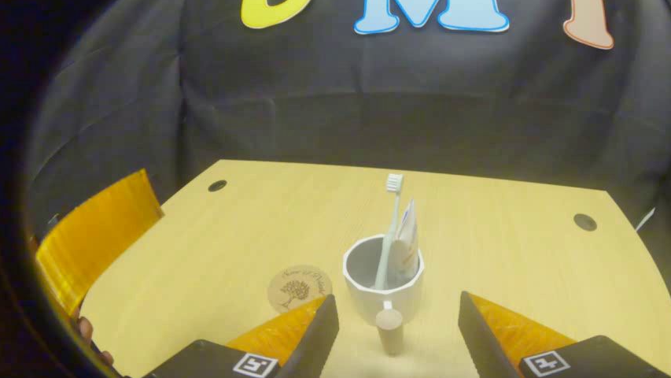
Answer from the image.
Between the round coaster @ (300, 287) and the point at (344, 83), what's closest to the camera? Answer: The round coaster @ (300, 287).
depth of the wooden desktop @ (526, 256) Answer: About 10.6in.
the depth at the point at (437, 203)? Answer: About 17.0in.
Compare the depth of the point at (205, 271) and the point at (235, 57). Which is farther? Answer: The point at (235, 57).
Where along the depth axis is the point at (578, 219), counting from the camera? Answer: About 11.6in.
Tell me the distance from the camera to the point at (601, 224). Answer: About 10.3in.
